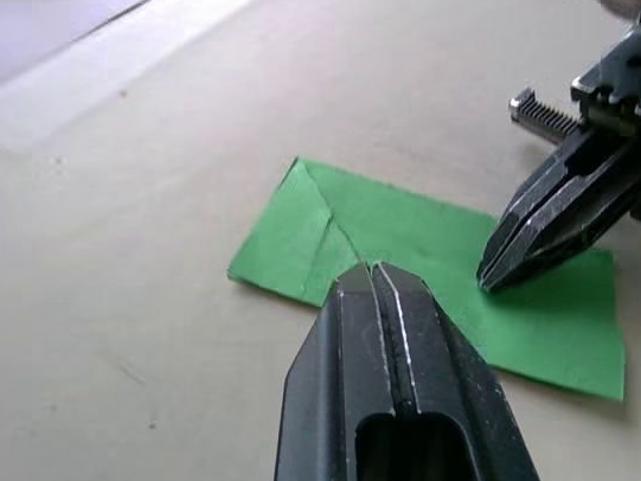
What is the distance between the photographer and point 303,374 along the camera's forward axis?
0.066 m

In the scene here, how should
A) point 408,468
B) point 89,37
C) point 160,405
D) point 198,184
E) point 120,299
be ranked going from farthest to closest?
point 89,37 → point 198,184 → point 120,299 → point 160,405 → point 408,468

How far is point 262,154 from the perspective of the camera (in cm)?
21.6

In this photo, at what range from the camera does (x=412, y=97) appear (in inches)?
9.55

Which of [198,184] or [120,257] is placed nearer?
[120,257]

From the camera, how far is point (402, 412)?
0.196ft

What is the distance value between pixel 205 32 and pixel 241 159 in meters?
0.101

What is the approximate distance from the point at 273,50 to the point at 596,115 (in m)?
0.170

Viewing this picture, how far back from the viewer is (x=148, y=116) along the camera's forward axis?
0.226 meters

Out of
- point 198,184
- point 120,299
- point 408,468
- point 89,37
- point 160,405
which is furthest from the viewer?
point 89,37

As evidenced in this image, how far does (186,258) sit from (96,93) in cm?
11.0

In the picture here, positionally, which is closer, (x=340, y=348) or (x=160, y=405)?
(x=340, y=348)

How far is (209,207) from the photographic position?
197mm

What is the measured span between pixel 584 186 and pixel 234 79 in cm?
17.5

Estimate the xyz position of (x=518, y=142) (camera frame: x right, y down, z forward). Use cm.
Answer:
(9.6, -4.7, 22.3)

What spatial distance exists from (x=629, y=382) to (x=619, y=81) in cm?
10.2

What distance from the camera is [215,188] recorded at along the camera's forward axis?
0.668 ft

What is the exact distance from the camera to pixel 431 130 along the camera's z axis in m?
0.228

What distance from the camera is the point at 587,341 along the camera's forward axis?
158 millimetres

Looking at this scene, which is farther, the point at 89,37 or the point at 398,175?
the point at 89,37

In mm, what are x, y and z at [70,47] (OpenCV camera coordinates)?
(-132, -101, 250)

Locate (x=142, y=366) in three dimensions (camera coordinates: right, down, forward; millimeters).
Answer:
(-59, 42, 156)

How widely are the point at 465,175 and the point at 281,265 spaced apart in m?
0.094
